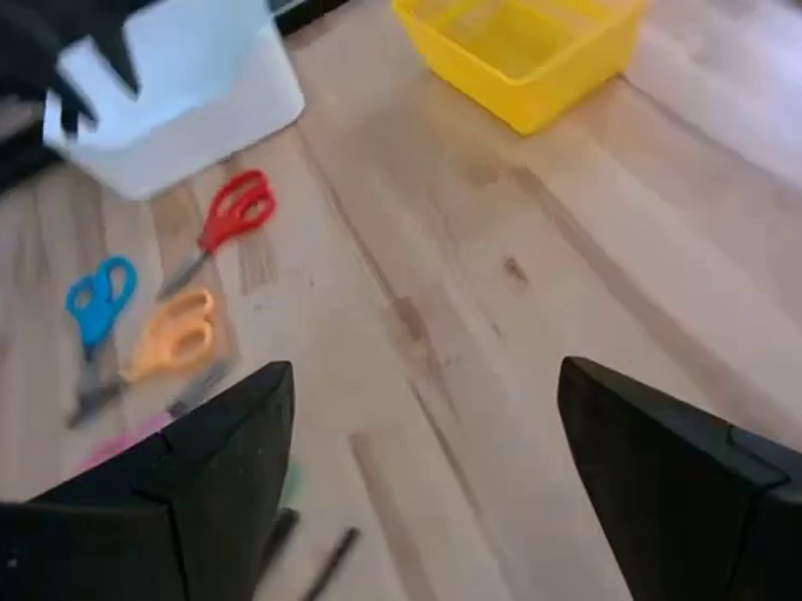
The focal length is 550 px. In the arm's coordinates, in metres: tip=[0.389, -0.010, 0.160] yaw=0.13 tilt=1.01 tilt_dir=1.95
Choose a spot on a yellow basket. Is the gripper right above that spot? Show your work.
Yellow basket: pixel (527, 52)
Where the gripper would land: (551, 540)
Error right in the picture ≈ 0.039 m, ignoring height (the point only appears left of the landing spot because of the viewpoint)
Error up in the picture ≈ 0.340 m
Picture right, in the arm's axes = (cos(yaw), sin(yaw)) = (cos(0.13), sin(0.13)) = (0.992, 0.130)
Picture up, in the arm's axes = (-sin(yaw), cos(yaw)) = (-0.130, 0.992)
Move = error right * picture right + error up * picture up = 0.039 * (0.992, 0.130) + 0.340 * (-0.130, 0.992) = (-0.006, 0.342) m
Target = tip + move = (0.389, -0.010) + (-0.006, 0.342) = (0.383, 0.332) m
Length of the move = sqrt((-0.006)^2 + 0.342^2) = 0.342 m
Lined up (within 0.02 m)? 0.342 >= 0.02, so no
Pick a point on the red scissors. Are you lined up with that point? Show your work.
Red scissors: pixel (244, 201)
Where the gripper would land: (551, 540)
Error right in the picture ≈ -0.185 m
Error up in the picture ≈ 0.248 m
Picture right, in the arm's axes = (cos(yaw), sin(yaw)) = (cos(0.13), sin(0.13)) = (0.992, 0.130)
Picture up, in the arm's axes = (-sin(yaw), cos(yaw)) = (-0.130, 0.992)
Move = error right * picture right + error up * picture up = -0.185 * (0.992, 0.130) + 0.248 * (-0.130, 0.992) = (-0.216, 0.222) m
Target = tip + move = (0.389, -0.010) + (-0.216, 0.222) = (0.173, 0.212) m
Length of the move = sqrt((-0.216)^2 + 0.222^2) = 0.310 m
Lined up (within 0.02 m)? 0.310 >= 0.02, so no
